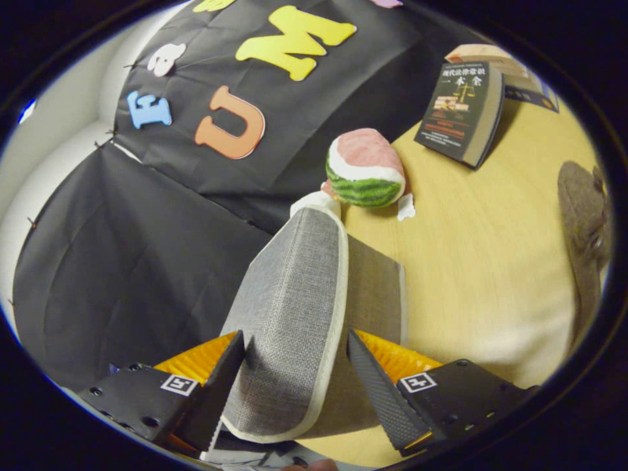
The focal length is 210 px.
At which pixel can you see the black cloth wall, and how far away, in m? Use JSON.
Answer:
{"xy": [139, 261], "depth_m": 0.757}

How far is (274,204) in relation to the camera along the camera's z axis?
958 mm

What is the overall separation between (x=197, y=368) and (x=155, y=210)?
1.126 meters

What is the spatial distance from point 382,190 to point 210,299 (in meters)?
0.928

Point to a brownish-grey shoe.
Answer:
[587,215]

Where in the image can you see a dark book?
[462, 111]

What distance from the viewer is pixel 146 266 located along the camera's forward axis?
77.2cm

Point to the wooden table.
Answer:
(485, 261)

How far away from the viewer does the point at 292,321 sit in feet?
0.399

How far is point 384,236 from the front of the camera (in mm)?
380

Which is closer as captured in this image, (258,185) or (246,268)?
(258,185)

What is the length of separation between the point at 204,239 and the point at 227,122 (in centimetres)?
64.3

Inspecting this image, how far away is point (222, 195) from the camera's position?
98.8 cm

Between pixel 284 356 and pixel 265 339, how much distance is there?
17 mm

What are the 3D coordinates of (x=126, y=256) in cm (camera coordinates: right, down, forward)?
(-92.7, 11.4, 72.7)

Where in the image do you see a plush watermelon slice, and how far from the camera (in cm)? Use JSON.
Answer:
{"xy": [366, 169], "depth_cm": 33.8}

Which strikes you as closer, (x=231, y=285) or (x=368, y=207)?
(x=368, y=207)

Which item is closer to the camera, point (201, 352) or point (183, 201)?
point (201, 352)

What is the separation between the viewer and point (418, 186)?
36.7cm

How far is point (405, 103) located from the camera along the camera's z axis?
47.9 cm

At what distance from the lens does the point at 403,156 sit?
1.552 feet

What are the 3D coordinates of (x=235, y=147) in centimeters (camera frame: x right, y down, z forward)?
(-31.9, -42.2, 76.1)
